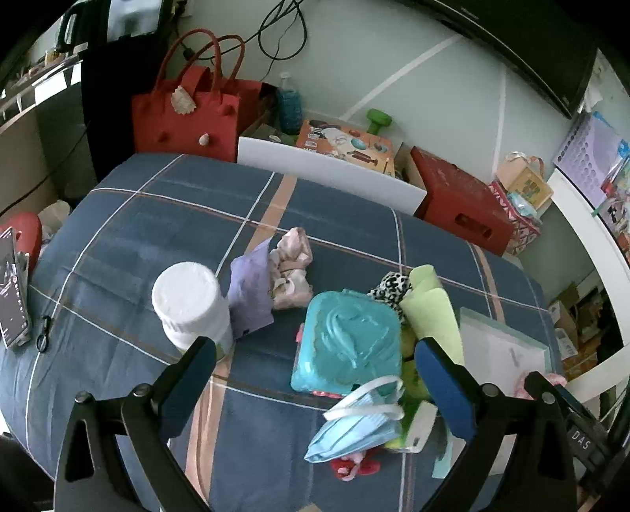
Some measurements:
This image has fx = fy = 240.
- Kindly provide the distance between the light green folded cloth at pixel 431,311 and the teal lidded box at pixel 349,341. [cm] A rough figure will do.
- Roughly 10 cm.
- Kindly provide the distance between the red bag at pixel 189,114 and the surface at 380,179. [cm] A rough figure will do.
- Roughly 44 cm.
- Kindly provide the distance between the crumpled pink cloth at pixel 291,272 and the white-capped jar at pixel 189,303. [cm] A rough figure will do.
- Roughly 14 cm.
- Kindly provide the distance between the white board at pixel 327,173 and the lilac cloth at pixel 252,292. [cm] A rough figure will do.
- Roughly 33 cm.
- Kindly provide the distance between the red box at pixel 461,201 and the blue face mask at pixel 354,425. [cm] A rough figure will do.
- Roughly 59 cm.
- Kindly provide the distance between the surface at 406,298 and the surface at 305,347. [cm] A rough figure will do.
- Roughly 12 cm.
